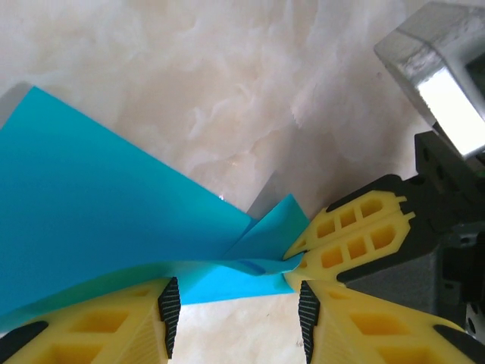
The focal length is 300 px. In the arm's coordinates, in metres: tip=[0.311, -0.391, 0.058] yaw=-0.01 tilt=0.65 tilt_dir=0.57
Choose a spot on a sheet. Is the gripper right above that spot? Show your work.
Sheet: pixel (99, 227)
Where the gripper would land: (191, 256)
Gap right in the image ≈ -0.035 m
Gap up in the image ≈ 0.018 m
Image right, in the arm's axes = (cos(yaw), sin(yaw)) = (cos(-0.01), sin(-0.01)) = (1.000, -0.010)
Image up, in the arm's axes = (-sin(yaw), cos(yaw)) = (0.010, 1.000)
Move = gap right × image right + gap up × image up = -0.035 × (1.000, -0.010) + 0.018 × (0.010, 1.000) = (-0.035, 0.018) m
New position = tip + move = (0.311, -0.391) + (-0.035, 0.018) = (0.276, -0.373) m
Distance to move = √((-0.035)² + 0.018²) = 0.039 m
Lined up (within 0.02 m)? 0.039 ≥ 0.02, so no
